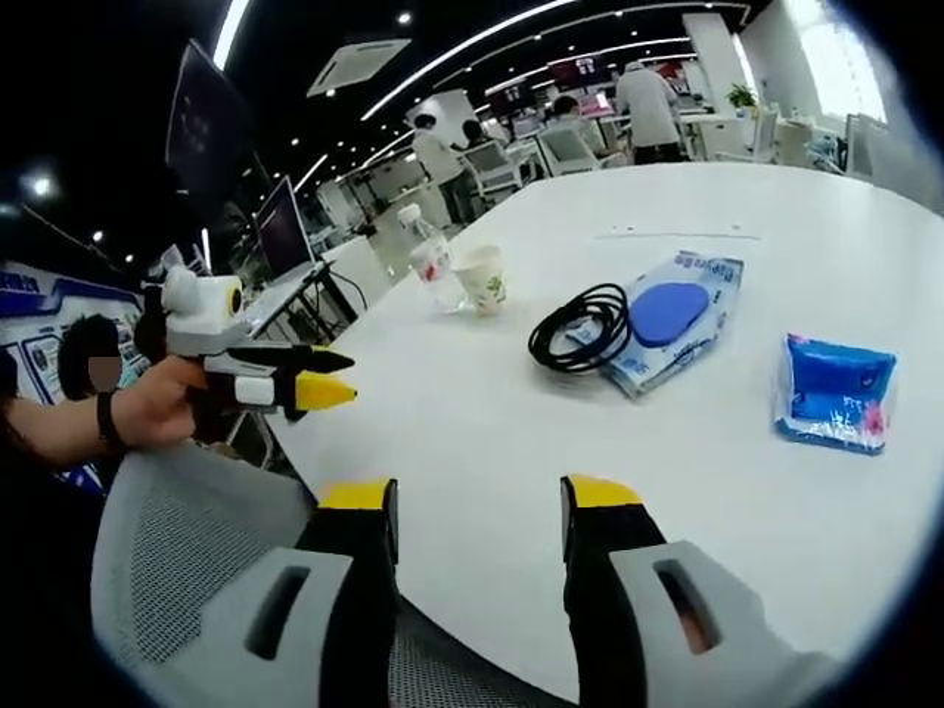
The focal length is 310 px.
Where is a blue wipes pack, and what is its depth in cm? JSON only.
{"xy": [683, 301], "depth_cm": 27.2}
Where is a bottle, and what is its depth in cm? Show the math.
Pixel: (431, 258)
Edge pixels: (412, 265), (448, 252)
Apparent size = √((448 − 412)² + (265 − 252)²) = 38 px
Physical size ≈ 5.6 cm
Depth = focal length × physical size / apparent size = 310 × 5.6 / 38 = 45.7 cm
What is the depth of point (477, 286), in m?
0.398
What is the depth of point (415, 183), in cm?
466.3
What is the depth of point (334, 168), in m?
4.522
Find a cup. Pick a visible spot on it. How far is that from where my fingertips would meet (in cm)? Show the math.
Where the fingertips would meet: pixel (503, 475), depth ≈ 12.8 cm
Cup: pixel (480, 272), depth ≈ 38.3 cm
Ahead = object depth − fingertip depth = 38.3 − 12.8 = 25.5 cm
Right of the fingertips ≈ -0.8 cm
Down from the fingertips ≈ -15.1 cm
Straight-line distance = √(ahead² + right² + down²) = √(25.5² + (-0.8)² + (-15.1)²) = 29.6 cm
